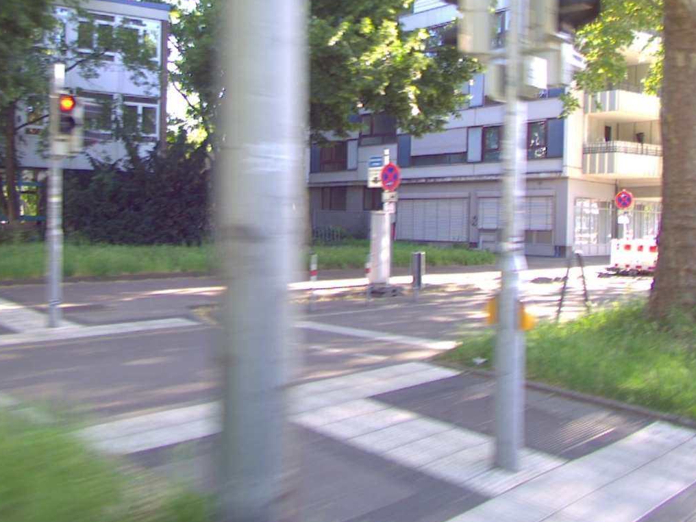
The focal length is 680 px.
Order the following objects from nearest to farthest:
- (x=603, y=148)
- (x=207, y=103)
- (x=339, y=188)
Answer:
(x=207, y=103), (x=603, y=148), (x=339, y=188)

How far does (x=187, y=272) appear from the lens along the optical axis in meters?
16.1

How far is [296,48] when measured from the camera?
8.71 ft

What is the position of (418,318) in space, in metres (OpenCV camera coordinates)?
(1.06, 0.86, 10.88)

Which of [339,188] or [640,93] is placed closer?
[640,93]

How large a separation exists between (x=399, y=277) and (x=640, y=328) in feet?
32.7

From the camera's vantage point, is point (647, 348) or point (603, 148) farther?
point (603, 148)

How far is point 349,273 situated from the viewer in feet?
59.7

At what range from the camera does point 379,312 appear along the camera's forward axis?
11.5 m

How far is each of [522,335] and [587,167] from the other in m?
28.6

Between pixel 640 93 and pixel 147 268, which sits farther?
pixel 640 93

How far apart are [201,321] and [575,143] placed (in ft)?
87.6

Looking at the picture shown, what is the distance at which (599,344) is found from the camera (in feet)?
24.3

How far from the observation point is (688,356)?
722 centimetres

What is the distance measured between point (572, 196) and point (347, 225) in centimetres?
1360

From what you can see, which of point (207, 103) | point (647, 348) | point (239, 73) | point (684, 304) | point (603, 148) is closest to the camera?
point (239, 73)

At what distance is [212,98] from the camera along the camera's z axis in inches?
821

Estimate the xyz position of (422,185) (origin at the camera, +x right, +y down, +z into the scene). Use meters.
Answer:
(3.97, -3.96, 38.24)

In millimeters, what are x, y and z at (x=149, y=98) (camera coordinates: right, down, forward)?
(-10408, -8199, 34469)

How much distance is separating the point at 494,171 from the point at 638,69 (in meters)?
8.73

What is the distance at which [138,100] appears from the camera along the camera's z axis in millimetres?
32498

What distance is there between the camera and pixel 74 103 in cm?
3075

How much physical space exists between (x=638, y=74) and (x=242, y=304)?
30.3 metres
